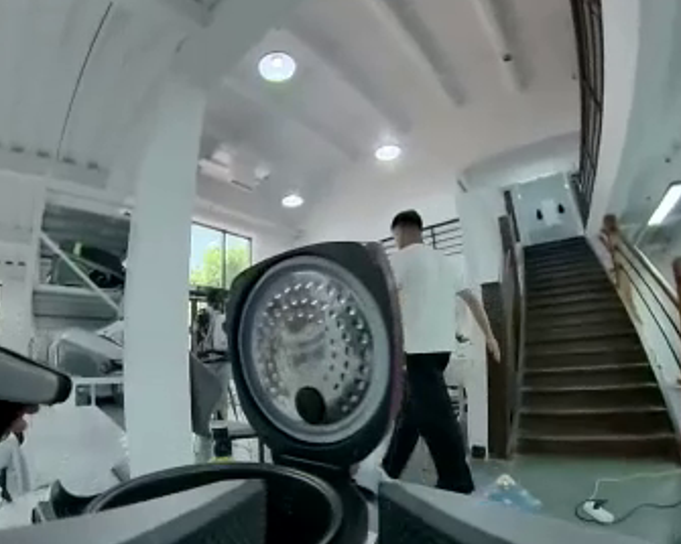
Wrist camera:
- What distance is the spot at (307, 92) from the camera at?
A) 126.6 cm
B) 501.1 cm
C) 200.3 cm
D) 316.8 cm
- B) 501.1 cm
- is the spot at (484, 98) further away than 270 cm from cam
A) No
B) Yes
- B) Yes
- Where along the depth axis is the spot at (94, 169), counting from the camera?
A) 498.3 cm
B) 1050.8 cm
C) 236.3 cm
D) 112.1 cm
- C) 236.3 cm
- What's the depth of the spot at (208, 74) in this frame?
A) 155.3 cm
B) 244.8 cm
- A) 155.3 cm
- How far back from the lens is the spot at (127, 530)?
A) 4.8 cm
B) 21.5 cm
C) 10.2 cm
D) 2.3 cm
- A) 4.8 cm
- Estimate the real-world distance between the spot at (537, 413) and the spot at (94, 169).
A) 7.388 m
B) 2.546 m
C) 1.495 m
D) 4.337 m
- D) 4.337 m
